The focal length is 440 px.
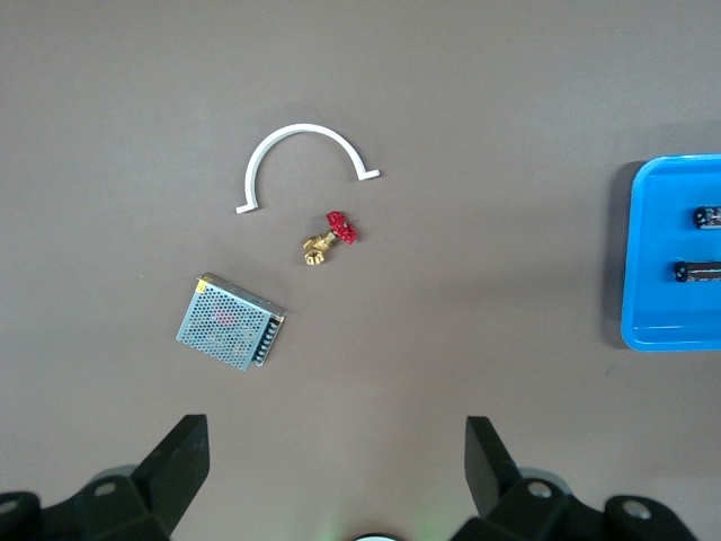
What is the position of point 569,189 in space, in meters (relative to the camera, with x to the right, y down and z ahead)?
(0.281, -0.117, 0.594)

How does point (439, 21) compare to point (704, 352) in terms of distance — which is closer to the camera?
point (439, 21)

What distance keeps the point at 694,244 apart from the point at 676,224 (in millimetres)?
39

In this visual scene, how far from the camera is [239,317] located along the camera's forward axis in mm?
620

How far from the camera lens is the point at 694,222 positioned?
59.3cm

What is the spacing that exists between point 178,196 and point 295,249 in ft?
0.594

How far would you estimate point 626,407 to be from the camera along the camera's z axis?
2.154 ft

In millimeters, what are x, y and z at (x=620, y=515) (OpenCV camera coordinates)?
(56, 52, 94)

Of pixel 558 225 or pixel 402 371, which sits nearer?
pixel 558 225

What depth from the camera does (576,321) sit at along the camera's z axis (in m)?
0.632

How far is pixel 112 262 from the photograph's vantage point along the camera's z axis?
63.9 cm

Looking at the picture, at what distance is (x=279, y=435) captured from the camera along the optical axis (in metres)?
0.689

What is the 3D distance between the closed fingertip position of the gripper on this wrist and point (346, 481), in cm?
60.3

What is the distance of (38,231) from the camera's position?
63.3cm

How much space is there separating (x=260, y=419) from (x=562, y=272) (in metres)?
0.505

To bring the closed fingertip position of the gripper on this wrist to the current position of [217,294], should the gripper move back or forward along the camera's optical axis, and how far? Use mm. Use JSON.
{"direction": "forward", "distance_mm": 443}

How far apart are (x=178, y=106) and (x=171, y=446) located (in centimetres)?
57.6

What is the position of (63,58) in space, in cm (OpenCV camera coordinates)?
(-40.4, -29.2, 58.2)

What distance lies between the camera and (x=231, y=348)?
63.7 centimetres

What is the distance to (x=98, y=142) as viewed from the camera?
1.980 feet

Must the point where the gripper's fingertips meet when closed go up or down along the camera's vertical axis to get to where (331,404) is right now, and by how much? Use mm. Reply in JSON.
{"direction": "down", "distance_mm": 137}

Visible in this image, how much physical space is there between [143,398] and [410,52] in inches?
25.35

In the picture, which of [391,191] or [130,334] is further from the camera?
[130,334]

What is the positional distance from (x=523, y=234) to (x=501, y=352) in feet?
0.574

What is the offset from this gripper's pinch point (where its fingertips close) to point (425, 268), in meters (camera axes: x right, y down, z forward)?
(0.098, -0.072, 0.460)
